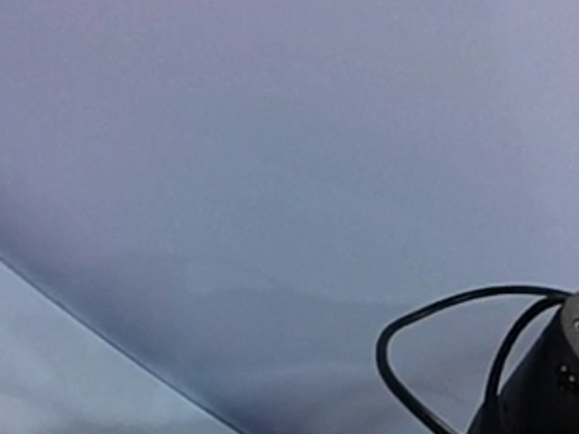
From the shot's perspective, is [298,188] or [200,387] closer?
[298,188]

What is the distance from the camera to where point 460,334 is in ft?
2.213

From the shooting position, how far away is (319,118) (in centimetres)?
64.7

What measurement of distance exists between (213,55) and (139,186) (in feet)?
0.549

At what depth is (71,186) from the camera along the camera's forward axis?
0.730 meters

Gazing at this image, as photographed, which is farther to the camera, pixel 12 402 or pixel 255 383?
pixel 255 383

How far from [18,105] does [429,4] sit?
47.4 cm

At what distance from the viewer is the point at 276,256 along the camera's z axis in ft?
2.288

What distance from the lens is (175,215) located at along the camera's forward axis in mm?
710

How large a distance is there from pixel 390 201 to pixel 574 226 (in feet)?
0.632

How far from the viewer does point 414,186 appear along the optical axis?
644 millimetres

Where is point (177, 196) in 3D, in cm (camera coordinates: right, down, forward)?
(-12.2, -2.4, 70.3)

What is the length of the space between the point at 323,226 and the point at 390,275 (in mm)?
88

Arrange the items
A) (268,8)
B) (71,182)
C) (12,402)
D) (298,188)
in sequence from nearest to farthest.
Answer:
(12,402) < (268,8) < (298,188) < (71,182)

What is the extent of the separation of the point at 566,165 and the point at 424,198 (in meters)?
0.149

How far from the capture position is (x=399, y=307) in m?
0.682

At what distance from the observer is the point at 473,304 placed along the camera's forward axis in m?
0.660

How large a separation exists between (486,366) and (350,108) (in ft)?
1.045

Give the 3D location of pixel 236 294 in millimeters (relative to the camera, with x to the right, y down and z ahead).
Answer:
(-60, 86, 721)

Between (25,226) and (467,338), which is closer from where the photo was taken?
(467,338)

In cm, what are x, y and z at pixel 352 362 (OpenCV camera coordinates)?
(7.0, 16.4, 71.2)

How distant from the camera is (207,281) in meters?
0.724

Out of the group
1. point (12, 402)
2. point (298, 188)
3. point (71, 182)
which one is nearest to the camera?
point (12, 402)
